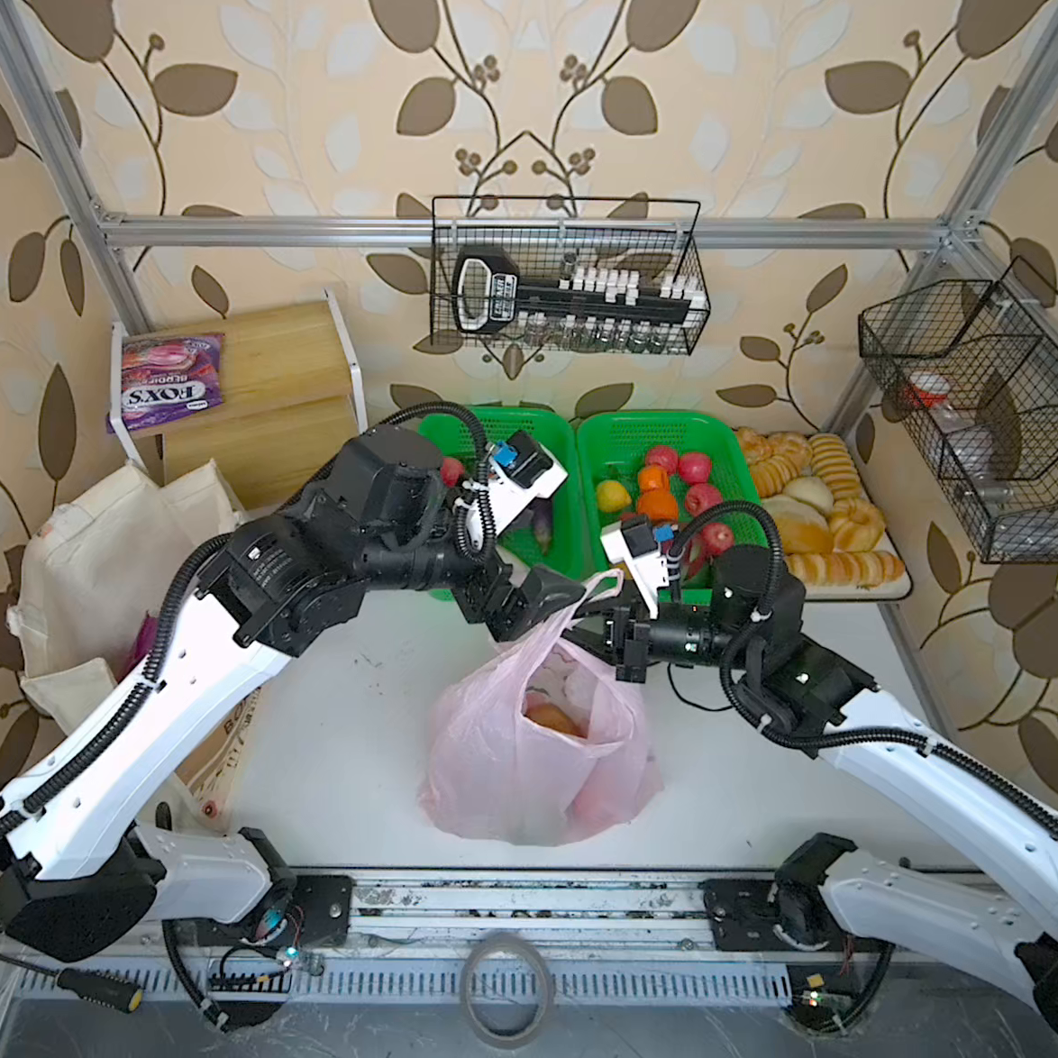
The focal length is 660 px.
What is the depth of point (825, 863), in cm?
65.3
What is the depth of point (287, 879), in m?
0.659
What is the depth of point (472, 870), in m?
0.790
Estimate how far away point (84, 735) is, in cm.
40.1
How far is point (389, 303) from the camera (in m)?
1.018
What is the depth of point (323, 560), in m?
0.424
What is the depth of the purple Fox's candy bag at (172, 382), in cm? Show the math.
Edges: (119, 382), (226, 382)
Real size ≈ 12.6 cm
Size in the image = 226 - 119 = 107 px
Distance from the camera = focal length × real size / size in the image = 660 × 12.6 / 107 = 77.7 cm
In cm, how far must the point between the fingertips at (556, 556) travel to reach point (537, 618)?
7.4
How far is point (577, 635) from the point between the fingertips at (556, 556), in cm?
11.2
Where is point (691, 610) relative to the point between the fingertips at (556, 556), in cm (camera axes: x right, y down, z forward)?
13.2, 5.3, 3.7
